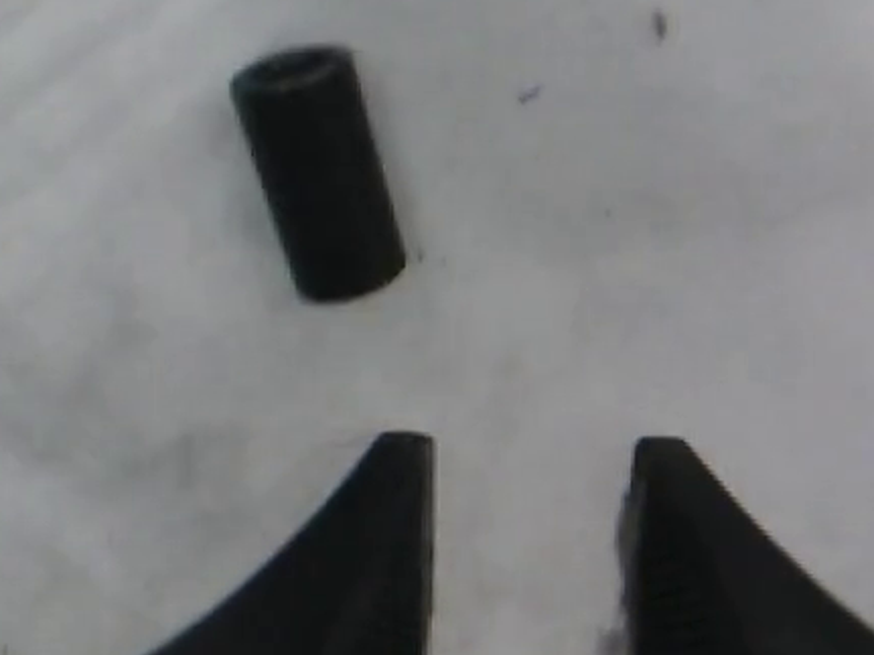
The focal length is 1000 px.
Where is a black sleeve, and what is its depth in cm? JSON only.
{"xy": [321, 169], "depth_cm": 14.8}
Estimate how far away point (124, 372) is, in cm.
16.7
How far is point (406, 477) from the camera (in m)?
0.102
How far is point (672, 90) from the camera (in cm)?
17.6
